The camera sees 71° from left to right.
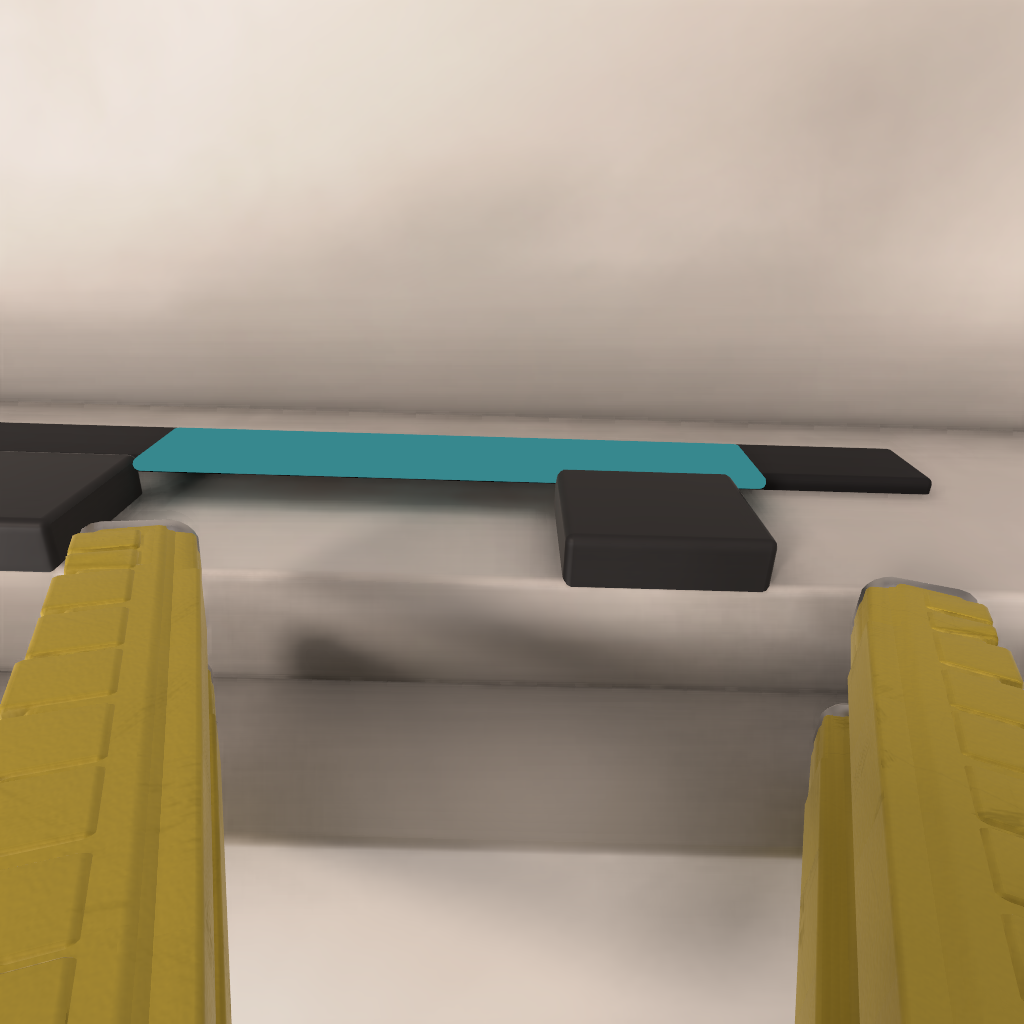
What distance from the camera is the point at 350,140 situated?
0.813 ft

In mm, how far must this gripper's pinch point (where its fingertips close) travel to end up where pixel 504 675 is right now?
42

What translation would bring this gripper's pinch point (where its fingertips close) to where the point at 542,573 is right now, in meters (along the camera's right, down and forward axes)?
(0.005, -0.011, 0.030)

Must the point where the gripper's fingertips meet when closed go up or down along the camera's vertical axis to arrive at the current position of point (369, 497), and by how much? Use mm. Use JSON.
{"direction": "up", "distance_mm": 30}

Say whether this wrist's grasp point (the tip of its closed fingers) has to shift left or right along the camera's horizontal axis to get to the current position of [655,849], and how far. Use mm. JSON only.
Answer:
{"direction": "right", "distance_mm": 25}

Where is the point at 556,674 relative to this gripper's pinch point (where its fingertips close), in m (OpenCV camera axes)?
(0.009, 0.015, 0.039)

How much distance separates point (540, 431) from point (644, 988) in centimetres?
17.7

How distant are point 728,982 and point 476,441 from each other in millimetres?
153

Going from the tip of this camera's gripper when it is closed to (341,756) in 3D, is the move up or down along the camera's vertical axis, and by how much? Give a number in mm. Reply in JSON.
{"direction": "down", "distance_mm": 28}

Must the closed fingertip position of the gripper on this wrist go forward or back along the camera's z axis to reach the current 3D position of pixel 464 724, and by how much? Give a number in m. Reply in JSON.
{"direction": "forward", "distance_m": 0.025}

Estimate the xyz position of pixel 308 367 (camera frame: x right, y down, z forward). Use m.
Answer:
(-0.079, -0.056, 0.281)

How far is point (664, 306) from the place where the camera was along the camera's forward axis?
27.1cm

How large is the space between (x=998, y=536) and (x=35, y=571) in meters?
0.251

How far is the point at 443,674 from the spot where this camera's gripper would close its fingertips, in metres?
0.046

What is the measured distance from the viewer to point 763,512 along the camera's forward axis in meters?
0.211

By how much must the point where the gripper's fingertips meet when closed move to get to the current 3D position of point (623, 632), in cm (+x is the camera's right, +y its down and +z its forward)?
(2.5, 0.4, 3.3)

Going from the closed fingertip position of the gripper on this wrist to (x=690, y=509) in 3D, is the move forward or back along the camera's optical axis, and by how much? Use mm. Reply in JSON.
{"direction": "forward", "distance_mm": 38}

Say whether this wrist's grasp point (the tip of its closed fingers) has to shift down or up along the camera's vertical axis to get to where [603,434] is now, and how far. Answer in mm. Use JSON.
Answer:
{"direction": "up", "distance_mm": 55}

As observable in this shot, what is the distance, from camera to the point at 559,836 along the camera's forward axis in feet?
0.464

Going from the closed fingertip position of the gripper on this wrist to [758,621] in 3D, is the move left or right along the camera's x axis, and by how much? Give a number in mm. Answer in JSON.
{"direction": "right", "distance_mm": 58}
